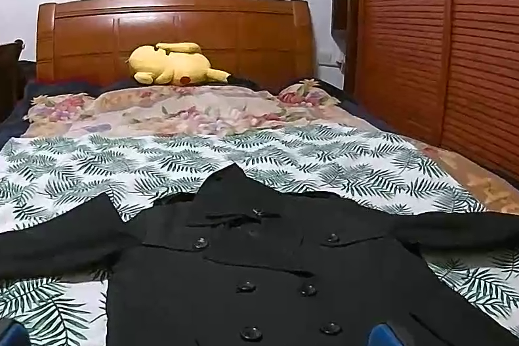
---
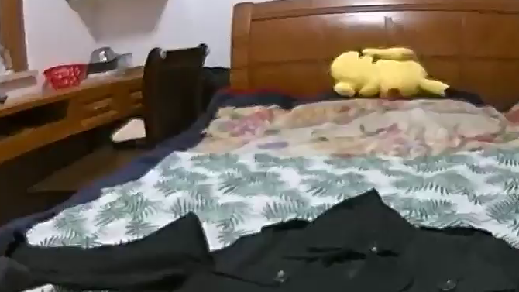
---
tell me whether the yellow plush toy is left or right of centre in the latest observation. right
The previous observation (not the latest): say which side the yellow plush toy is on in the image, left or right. left
